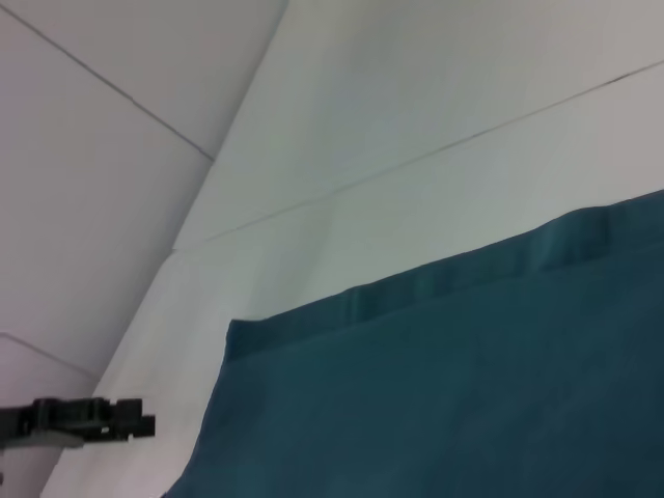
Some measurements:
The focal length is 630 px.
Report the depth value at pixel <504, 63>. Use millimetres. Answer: 513 mm.
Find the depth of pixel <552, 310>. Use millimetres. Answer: 339 mm.
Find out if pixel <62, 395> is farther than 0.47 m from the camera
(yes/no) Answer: Yes.
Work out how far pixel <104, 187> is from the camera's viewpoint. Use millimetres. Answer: 950 mm.
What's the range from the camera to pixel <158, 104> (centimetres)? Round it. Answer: 101 cm.
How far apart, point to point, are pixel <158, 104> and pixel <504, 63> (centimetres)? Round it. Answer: 66 cm.
